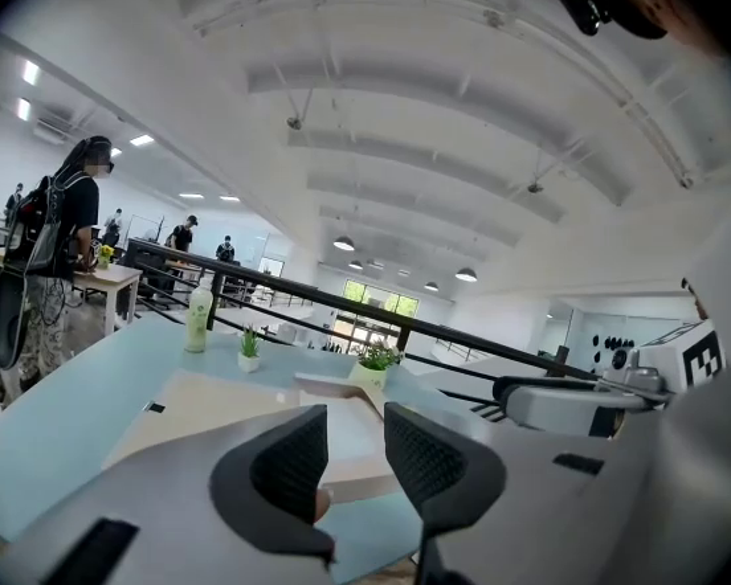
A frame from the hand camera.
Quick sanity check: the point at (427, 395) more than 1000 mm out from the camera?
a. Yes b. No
b.
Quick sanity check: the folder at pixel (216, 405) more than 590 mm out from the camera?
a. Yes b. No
b.
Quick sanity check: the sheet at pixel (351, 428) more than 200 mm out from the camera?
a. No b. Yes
b.
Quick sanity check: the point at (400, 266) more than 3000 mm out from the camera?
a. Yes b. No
a.
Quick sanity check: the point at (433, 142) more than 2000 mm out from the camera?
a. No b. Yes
b.
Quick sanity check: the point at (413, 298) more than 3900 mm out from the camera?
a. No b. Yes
b.
